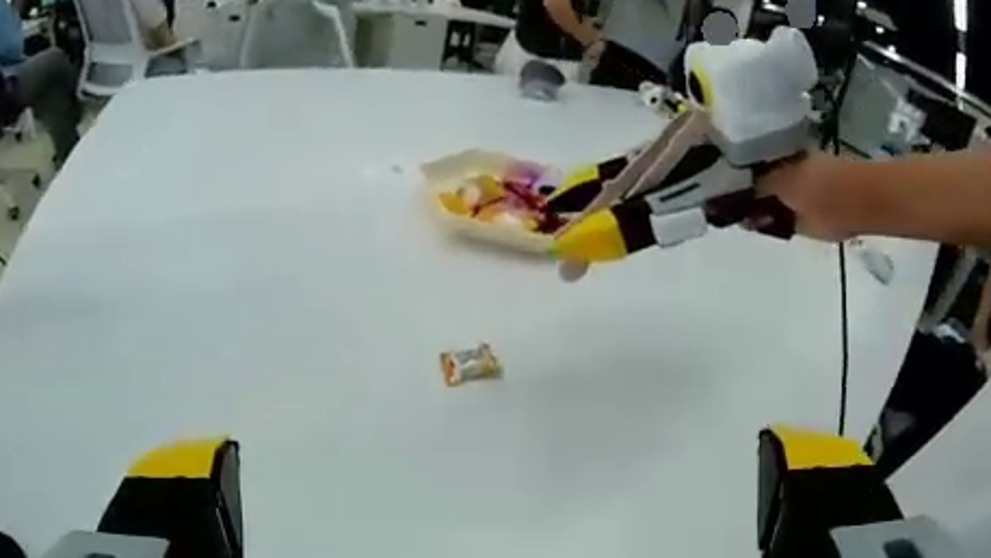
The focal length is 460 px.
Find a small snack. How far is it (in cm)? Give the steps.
Location: (474, 364)
Opposite edges: (442, 370), (497, 359)
Size in pixels = √((497 − 442)² + (370 − 359)²) = 56 px
Physical size ≈ 4.1 cm
Distance = focal length × physical size / size in pixels = 460 × 4.1 / 56 = 33.7 cm
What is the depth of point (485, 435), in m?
0.278
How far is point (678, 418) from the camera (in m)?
0.314
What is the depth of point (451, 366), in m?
0.322
